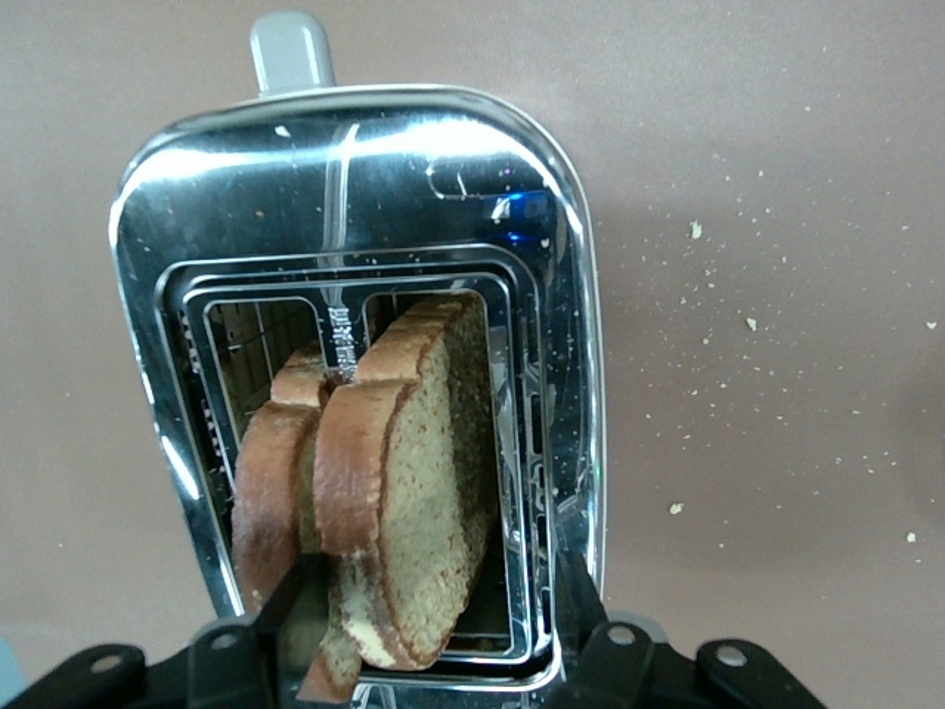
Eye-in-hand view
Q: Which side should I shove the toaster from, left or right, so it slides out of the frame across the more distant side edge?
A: left
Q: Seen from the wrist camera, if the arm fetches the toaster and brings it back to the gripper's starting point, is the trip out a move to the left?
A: yes
